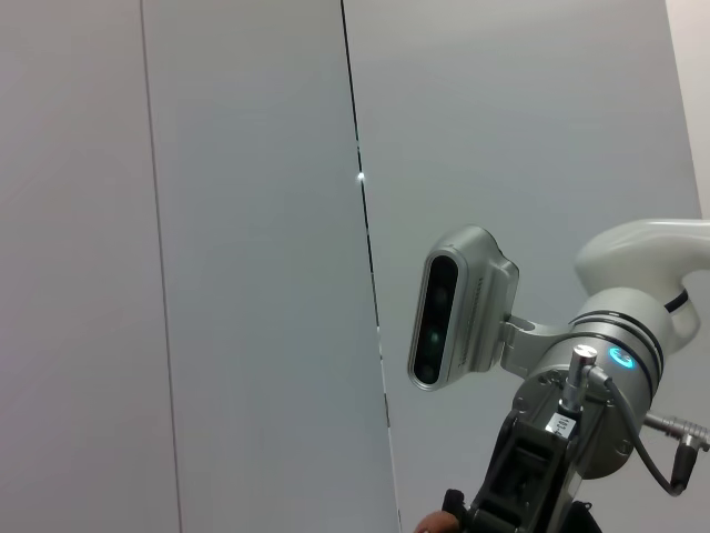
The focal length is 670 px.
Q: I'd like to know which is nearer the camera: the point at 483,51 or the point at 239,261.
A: the point at 239,261
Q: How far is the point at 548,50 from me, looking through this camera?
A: about 78.5 centimeters
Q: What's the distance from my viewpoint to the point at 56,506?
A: about 42.6 centimeters
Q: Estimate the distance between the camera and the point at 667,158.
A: about 74.6 centimeters
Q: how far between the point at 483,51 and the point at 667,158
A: about 24.3 centimeters
